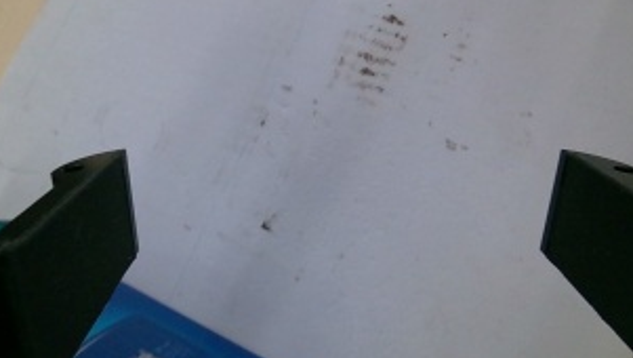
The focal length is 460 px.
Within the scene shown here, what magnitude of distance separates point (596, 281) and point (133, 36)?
35.0 cm

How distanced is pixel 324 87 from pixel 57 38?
0.217 meters

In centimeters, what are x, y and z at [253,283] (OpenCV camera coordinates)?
(-4.5, 7.4, 32.5)

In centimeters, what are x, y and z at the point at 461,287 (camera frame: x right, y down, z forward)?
(9.9, 7.4, 32.0)

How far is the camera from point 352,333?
319mm

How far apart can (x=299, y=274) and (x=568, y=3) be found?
28.2 centimetres

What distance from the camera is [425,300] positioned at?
32.0cm

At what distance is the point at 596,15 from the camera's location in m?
0.339

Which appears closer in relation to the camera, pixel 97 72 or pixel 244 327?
pixel 244 327

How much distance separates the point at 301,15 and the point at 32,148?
0.231 metres

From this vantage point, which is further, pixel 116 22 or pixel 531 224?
pixel 116 22

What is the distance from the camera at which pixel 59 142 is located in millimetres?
341

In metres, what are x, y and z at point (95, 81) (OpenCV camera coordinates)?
(-0.172, -0.076, 0.345)

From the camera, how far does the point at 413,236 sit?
12.80 inches

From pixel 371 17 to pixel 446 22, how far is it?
57mm

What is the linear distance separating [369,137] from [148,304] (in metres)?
0.196

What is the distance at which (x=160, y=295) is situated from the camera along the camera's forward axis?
32.6 cm

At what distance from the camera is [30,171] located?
0.338 m

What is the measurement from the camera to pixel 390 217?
0.327 meters

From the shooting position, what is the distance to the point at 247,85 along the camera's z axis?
13.42 inches
